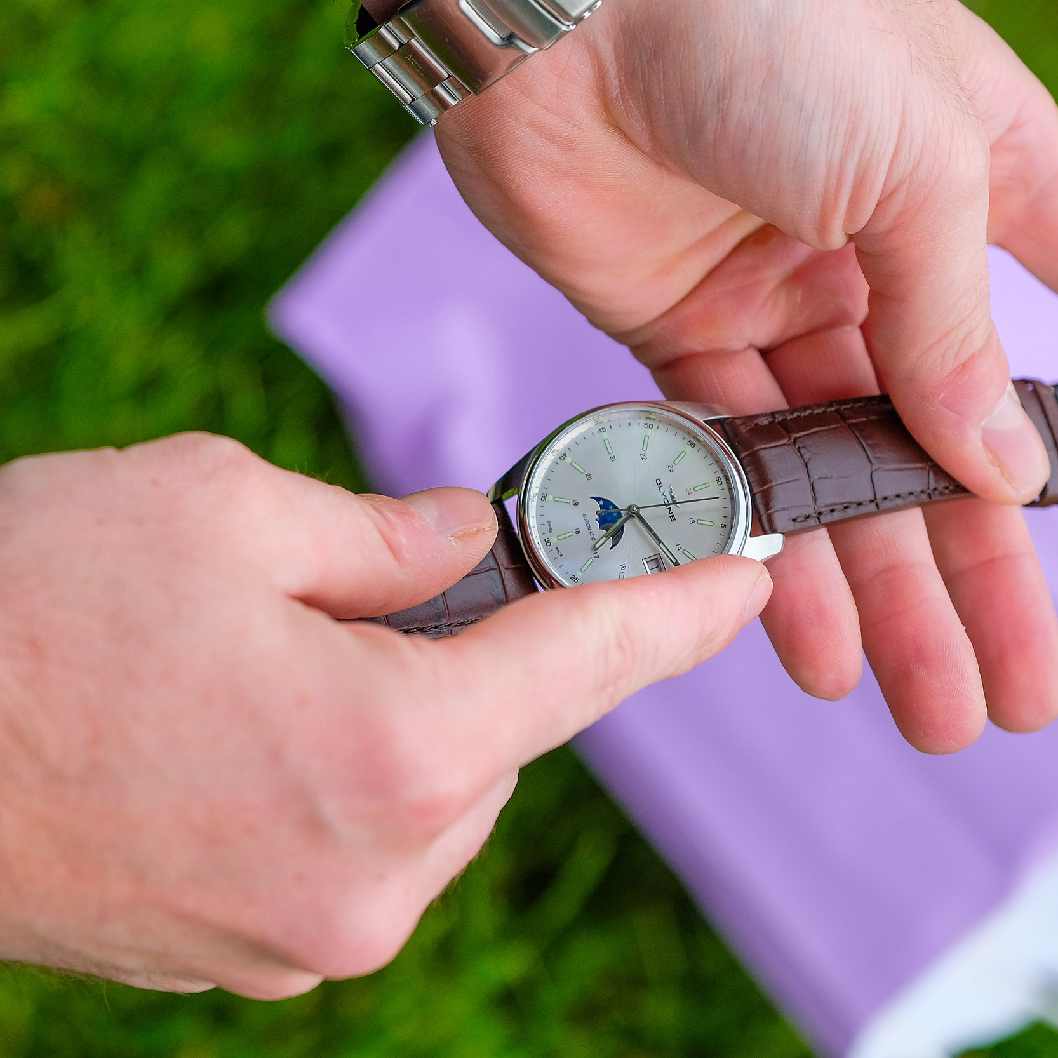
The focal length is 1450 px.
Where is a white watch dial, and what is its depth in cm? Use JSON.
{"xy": [629, 496], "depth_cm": 25.6}
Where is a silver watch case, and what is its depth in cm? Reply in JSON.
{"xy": [703, 432], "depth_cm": 25.4}
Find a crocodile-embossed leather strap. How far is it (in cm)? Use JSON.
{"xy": [782, 488], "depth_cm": 25.6}
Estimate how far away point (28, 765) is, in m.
0.18
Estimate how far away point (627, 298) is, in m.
0.29
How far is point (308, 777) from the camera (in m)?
0.18
